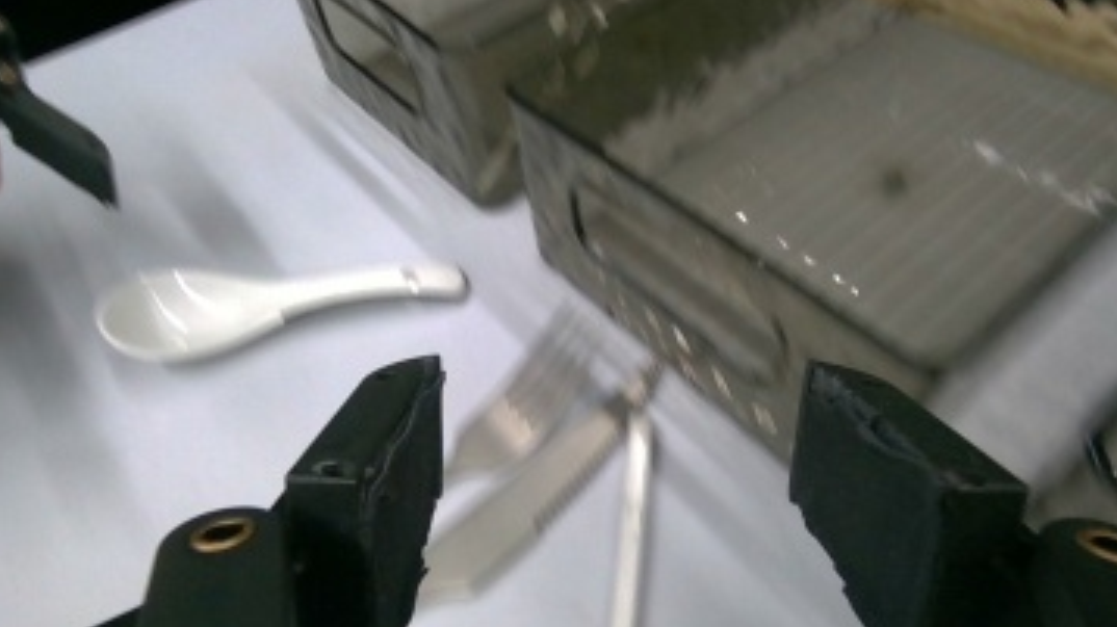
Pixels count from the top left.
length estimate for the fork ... 6.5 centimetres
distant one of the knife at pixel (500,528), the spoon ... the spoon
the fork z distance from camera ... 22.4 centimetres
